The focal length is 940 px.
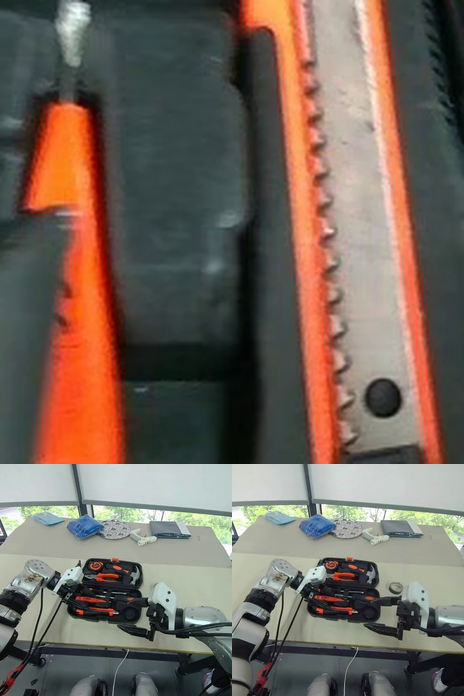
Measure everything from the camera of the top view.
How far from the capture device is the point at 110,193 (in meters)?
0.13

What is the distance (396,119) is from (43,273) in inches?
2.32

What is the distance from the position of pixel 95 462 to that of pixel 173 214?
0.113 feet

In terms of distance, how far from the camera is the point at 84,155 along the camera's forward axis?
0.434 feet

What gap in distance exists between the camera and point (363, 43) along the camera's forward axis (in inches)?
5.53

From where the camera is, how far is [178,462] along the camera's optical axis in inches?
5.08

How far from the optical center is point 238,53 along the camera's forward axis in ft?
0.47

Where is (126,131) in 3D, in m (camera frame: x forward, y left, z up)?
(0.133, 0.015, 0.014)

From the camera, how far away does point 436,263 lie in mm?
126

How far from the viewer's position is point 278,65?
0.14 meters

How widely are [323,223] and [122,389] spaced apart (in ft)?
0.12

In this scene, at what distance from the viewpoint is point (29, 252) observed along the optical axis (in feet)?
0.32

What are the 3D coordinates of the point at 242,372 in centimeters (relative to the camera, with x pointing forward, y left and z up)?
(13.1, -0.2, -1.9)

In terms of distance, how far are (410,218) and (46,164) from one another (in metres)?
0.05

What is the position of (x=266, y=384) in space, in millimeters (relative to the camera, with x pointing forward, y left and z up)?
(125, -5, -20)

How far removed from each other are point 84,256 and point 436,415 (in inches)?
2.00

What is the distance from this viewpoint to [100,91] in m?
0.14
